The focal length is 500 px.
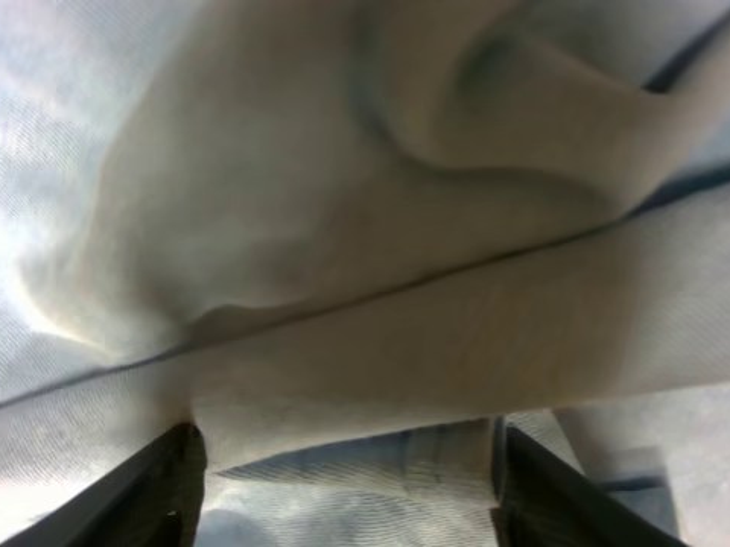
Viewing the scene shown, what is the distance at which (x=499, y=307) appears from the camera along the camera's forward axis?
8.7 cm

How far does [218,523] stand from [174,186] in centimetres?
9.4

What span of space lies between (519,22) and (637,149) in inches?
1.13

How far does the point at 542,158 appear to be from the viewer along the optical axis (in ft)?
0.274

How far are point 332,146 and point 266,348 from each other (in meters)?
0.042

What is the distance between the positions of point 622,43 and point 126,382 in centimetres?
11.6

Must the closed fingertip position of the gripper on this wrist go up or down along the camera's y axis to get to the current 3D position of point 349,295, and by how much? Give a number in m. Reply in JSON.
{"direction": "up", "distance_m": 0.030}

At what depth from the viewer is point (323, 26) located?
0.079m

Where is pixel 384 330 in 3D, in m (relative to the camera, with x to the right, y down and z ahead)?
(0.003, 0.011, 0.092)

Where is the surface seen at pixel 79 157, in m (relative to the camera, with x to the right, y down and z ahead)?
(-0.056, -0.023, 0.095)

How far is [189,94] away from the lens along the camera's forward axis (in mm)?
86

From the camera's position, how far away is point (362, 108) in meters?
0.084

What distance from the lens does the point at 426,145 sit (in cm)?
8.5

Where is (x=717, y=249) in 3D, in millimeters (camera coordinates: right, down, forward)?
(57, -4, 82)

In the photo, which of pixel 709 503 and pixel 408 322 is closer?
pixel 408 322

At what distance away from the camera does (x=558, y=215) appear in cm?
8.7

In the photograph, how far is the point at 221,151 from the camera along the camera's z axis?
0.296ft

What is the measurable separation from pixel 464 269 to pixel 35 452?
10.6 centimetres

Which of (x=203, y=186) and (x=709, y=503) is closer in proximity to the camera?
(x=203, y=186)

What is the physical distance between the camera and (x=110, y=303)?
0.103 m

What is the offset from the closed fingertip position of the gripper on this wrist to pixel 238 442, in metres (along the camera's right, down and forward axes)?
(-0.021, -0.001, 0.002)

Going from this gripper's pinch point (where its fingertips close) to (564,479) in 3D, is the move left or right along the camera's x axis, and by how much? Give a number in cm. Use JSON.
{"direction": "right", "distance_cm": 3.3}

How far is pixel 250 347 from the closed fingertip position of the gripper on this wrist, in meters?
0.028

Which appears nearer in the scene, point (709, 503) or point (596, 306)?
point (596, 306)
